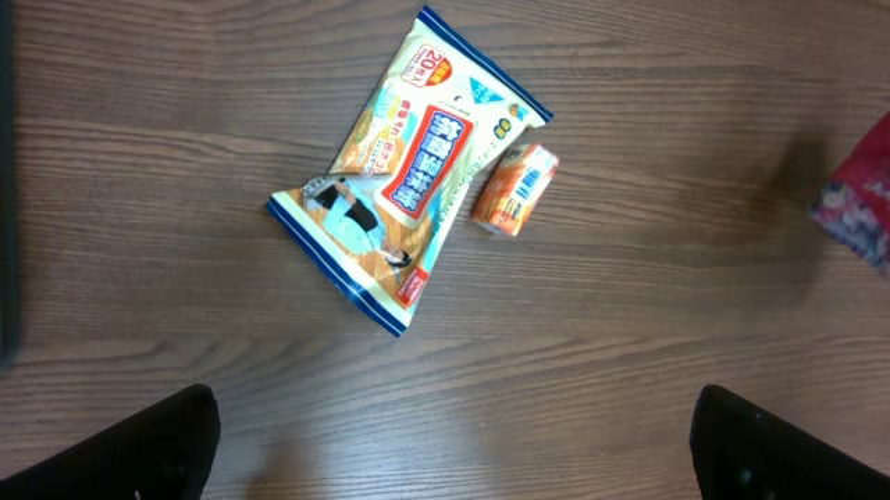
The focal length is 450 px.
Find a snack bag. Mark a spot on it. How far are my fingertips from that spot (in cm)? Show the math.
Where the fingertips would meet: pixel (442, 411), depth ≈ 9.5 cm
Snack bag: pixel (449, 110), depth ≈ 35.6 cm
Forward = object depth - fingertip depth = 35.6 - 9.5 = 26.1 cm
Right of the fingertips ≈ 0.4 cm
Down from the fingertips ≈ -14.5 cm
Total distance = √(forward² + right² + down²) = √(26.1² + 0.4² + (-14.5)²) = 29.9 cm
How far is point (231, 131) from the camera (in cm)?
34.7
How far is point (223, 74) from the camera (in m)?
0.343
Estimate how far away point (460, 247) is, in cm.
39.8
